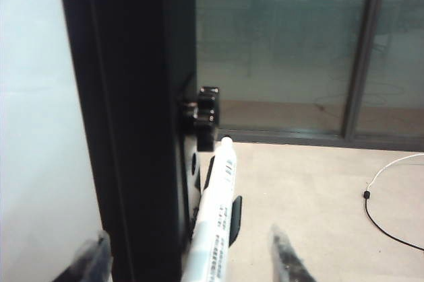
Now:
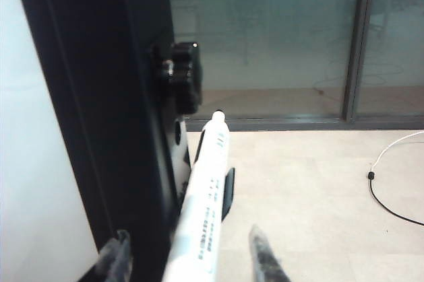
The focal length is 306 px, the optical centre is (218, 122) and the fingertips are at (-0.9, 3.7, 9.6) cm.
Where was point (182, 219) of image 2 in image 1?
[194, 246]
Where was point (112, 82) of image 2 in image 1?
[145, 123]
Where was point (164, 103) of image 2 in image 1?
[185, 138]
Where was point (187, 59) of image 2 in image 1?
[210, 106]
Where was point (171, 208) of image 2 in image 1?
[184, 234]
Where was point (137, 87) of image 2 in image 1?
[167, 129]
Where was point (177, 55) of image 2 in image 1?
[202, 101]
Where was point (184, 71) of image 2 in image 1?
[207, 116]
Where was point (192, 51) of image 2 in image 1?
[215, 98]
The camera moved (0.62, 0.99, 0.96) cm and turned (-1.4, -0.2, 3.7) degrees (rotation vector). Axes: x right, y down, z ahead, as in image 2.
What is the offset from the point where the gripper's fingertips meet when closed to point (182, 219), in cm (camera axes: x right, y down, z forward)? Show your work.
In image 1: (194, 246)
Lens distortion: small
Without the rotation = (194, 246) rotated by (1.4, 0.2, -3.7) degrees = (203, 239)
Disparity in x = 203 - 182 = 21 px
Pixels from centre = 203 - 218 = -15 px
Depth = (focal length · move right - pixels from centre · move ahead) / disparity = (306 · 0.62 - (-15) · 0.96) / 21 = (189.72 - (-14.4)) / 21 = 204.12 / 21 = 9.7 cm
Right of the camera = (x - centre x) · depth / focal length = (182 - 218) · 9.7 / 306 = -1.1 cm
Down from the camera = (y - centre y) · depth / focal length = (219 - 122) · 9.7 / 306 = 3.1 cm
From the fingertips = (right, down, depth) - fingertips = (-1.1, 3.1, 9.7) - (-0.9, 3.7, 9.6) = (-0.2, -0.6, 0.1) cm
Between the fingers? yes
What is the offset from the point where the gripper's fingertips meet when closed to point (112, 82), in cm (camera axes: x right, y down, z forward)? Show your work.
In image 1: (145, 123)
Lens distortion: small
Without the rotation = (145, 123) rotated by (1.4, 0.2, -3.7) degrees = (146, 120)
Disparity in y = 120 - 82 = 38 px
Pixels from centre = 120 - 122 = -2 px
Depth = (focal length · move down - pixels from centre · move ahead) / disparity = (306 · 0.99 - (-2) · 0.96) / 38 = (302.94 - (-1.92)) / 38 = 304.86 / 38 = 8.0 cm
Right of the camera = (x - centre x) · depth / focal length = (112 - 218) · 8.0 / 306 = -2.8 cm
Down from the camera = (y - centre y) · depth / focal length = (82 - 122) · 8.0 / 306 = -1.0 cm
From the fingertips = (right, down, depth) - fingertips = (-2.8, -1.0, 8.0) - (-0.9, 3.7, 9.6) = (-1.9, -4.7, -1.6) cm
Between the fingers? no
